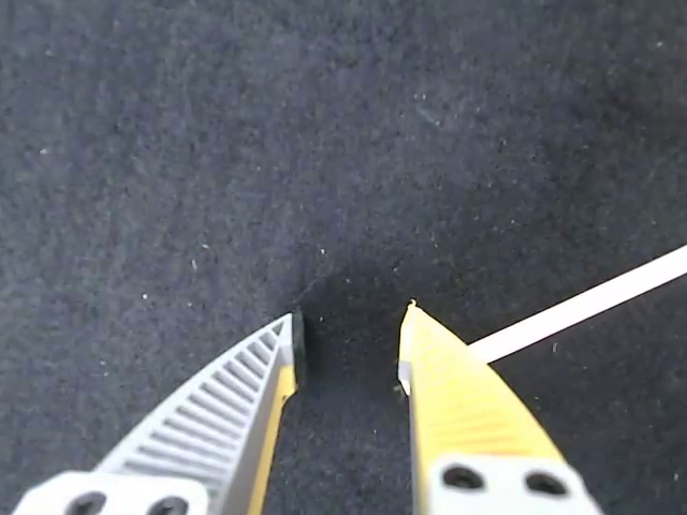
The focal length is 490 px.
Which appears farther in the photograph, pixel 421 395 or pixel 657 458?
pixel 657 458

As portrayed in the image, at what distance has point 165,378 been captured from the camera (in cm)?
12.3

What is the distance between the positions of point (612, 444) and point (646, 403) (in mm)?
14

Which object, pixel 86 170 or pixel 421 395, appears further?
pixel 86 170

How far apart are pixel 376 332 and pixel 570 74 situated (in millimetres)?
75

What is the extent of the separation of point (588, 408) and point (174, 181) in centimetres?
12.0

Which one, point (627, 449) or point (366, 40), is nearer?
point (366, 40)

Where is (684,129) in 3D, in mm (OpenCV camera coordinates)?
(83, -29, 115)

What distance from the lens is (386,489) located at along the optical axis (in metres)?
0.131

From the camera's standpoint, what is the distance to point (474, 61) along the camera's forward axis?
0.363ft

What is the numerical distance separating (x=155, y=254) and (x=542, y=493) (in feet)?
0.304

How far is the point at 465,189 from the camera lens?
0.116 metres

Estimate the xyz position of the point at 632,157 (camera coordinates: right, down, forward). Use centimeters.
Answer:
(7.1, -2.2, 11.6)

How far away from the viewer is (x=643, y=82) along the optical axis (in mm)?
112

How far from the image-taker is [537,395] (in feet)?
0.418

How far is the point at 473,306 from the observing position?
0.122m

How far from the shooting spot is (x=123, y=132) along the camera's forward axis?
0.366 ft

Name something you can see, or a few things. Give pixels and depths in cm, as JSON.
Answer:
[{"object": "single long chopstick", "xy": [580, 311], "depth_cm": 12.3}]
